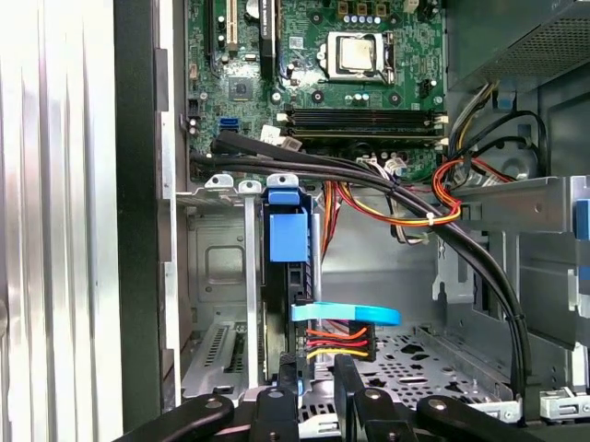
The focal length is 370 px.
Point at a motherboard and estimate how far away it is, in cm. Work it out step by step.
Location: (324, 77)
Edges: (187, 90), (443, 90)
Size in the image = 443 − 187 = 256 px
Physical size ≈ 24.6 cm
Distance from the camera = focal length × physical size ÷ size in the image = 370 × 24.6 ÷ 256 = 35.6 cm
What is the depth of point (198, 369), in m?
0.24
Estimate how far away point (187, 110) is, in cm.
33.0
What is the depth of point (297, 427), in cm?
9.3
